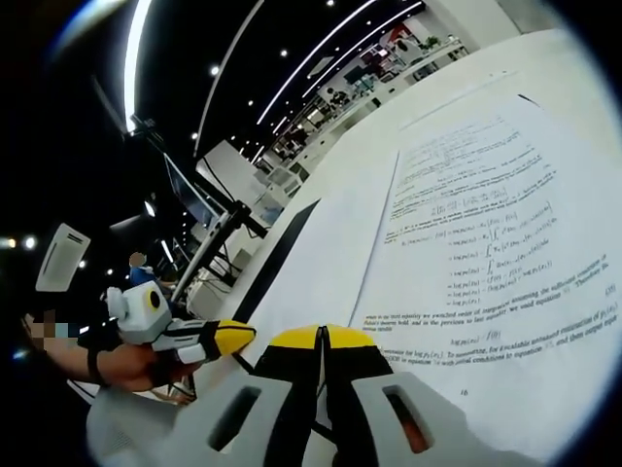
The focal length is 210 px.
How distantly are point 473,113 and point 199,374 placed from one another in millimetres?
624

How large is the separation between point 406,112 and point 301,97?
5.863 metres

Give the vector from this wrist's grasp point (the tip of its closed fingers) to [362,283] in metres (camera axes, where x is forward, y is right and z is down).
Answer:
(0.016, 0.027, -0.030)

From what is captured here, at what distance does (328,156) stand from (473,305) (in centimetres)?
83.1

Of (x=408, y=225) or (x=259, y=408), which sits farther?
(x=408, y=225)

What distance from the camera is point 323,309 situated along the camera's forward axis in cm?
15.5

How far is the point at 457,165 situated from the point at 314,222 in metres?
0.237

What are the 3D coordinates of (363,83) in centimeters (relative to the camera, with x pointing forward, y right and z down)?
(424.0, 120.3, -412.3)

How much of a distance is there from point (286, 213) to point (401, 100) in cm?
56.2

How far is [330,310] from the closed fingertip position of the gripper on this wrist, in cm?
2.4

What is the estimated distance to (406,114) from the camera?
39.0 centimetres

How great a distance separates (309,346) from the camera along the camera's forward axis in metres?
0.083

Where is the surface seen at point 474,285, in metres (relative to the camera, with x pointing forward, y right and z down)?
(0.073, 0.072, 0.022)

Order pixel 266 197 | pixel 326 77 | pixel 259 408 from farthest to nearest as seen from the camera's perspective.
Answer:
pixel 326 77 > pixel 266 197 > pixel 259 408

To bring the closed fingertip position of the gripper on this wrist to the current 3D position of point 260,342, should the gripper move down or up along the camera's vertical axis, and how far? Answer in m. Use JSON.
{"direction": "down", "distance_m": 0.051}

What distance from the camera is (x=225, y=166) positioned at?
418.7 cm

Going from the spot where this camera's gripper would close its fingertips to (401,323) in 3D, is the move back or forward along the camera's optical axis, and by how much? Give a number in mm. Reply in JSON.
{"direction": "back", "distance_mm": 32}

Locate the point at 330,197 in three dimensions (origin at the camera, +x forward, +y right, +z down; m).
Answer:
(0.359, 0.022, -0.071)

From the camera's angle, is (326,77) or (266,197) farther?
(326,77)

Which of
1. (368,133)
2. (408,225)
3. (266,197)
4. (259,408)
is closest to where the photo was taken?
(259,408)

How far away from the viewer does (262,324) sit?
22.4cm

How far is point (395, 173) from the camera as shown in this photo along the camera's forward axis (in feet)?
0.726

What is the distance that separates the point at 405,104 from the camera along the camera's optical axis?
47.0cm

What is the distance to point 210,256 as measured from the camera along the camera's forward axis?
20.13 inches

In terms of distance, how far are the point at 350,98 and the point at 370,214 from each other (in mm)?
5674

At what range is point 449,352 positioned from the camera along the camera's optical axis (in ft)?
0.207

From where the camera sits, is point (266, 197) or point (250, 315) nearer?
point (250, 315)
